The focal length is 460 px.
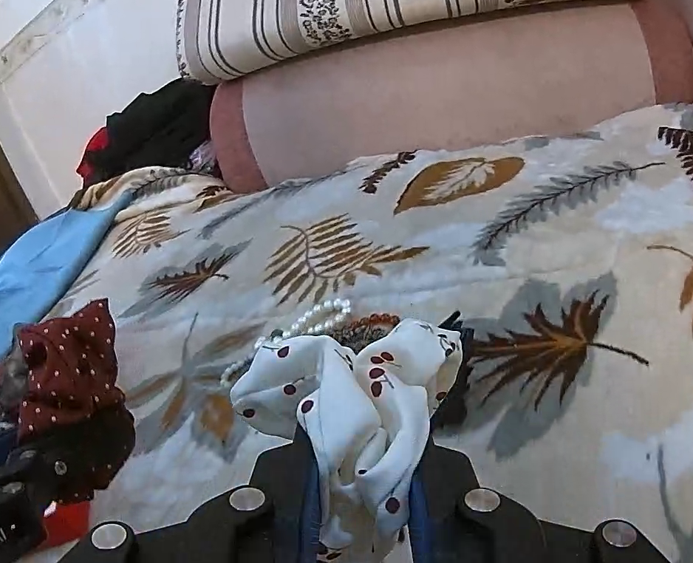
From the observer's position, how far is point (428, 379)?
115 mm

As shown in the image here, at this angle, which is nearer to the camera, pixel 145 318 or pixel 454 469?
pixel 454 469

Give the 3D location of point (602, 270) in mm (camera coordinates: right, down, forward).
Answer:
(190, -9, 299)

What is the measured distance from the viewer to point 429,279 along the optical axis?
1.183ft

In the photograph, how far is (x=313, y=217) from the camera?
524 millimetres

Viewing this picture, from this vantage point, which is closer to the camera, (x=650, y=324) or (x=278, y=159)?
(x=650, y=324)

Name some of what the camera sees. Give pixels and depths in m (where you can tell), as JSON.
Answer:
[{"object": "white spotted scrunchie", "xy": [358, 398], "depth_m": 0.103}, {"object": "pearl bracelet", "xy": [321, 317]}]

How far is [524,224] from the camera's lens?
382 millimetres

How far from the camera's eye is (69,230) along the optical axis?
2.470 feet

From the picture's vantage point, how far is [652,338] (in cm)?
23.5

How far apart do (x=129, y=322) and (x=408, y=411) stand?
0.432 metres

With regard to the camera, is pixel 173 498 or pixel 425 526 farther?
pixel 173 498

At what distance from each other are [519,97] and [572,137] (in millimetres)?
100

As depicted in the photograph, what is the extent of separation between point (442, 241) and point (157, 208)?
1.736ft

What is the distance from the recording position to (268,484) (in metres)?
0.083

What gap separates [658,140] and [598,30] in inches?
7.73

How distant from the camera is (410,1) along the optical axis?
1.664 feet

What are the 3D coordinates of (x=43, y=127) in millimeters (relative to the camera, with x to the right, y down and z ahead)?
(-939, -482, 1116)
